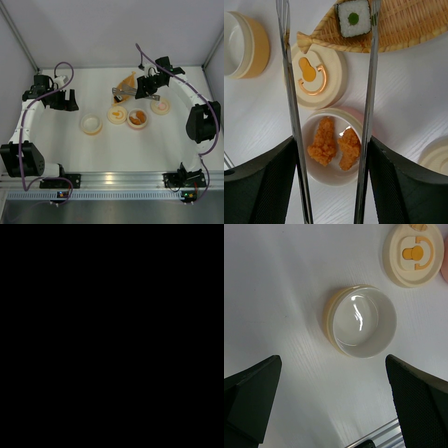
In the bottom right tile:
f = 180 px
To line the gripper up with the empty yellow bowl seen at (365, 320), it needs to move 0.058 metres to the right.
